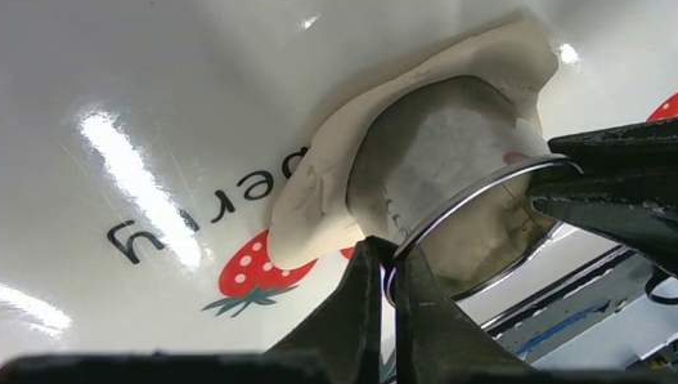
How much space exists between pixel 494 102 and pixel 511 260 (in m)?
0.050

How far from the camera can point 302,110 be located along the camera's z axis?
126mm

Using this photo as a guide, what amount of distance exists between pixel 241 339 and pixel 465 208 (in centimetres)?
9.0

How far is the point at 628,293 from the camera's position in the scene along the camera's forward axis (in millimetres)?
418

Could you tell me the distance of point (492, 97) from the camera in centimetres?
13.9

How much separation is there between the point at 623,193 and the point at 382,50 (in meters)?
0.062

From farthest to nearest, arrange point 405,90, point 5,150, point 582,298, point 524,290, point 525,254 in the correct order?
point 582,298, point 524,290, point 525,254, point 405,90, point 5,150

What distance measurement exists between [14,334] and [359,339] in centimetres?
10.0

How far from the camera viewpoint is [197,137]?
11.9 centimetres

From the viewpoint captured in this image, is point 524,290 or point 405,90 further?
point 524,290

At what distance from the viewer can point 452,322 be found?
8.8 cm

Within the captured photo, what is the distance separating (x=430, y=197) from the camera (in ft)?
0.424

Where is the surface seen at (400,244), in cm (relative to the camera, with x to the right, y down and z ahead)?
(1.5, 1.2, 13.4)

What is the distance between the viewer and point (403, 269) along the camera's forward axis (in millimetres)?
116

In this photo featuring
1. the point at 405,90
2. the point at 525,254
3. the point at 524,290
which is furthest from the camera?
the point at 524,290

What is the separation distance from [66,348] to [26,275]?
3.5cm

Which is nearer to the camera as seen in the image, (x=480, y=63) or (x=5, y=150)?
(x=5, y=150)

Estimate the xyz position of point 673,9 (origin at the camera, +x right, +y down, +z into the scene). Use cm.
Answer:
(10.3, -5.6, 15.9)

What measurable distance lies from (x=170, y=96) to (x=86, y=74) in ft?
0.050

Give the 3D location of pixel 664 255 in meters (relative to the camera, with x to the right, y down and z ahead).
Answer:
(0.081, 0.016, 0.131)

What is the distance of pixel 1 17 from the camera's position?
8.5 cm

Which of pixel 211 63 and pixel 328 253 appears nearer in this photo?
pixel 211 63

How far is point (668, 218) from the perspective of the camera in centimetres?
11.2
